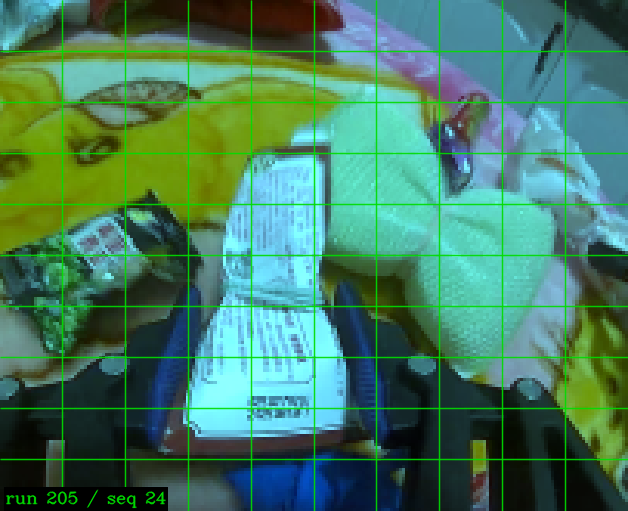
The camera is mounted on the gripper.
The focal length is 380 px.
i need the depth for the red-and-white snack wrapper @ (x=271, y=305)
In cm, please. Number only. 11
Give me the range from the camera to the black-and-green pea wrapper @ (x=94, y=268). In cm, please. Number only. 12
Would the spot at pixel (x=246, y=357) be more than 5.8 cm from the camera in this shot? yes
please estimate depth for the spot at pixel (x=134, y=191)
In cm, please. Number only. 17
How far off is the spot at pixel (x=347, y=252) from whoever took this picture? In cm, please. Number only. 15
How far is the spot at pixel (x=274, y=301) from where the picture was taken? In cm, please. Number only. 10
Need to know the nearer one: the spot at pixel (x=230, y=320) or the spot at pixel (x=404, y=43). spot at pixel (x=230, y=320)
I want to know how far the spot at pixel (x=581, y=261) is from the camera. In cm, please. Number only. 23
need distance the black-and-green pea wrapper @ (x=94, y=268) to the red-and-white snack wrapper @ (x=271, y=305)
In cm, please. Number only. 7
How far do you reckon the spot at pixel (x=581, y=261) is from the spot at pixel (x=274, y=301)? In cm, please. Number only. 25
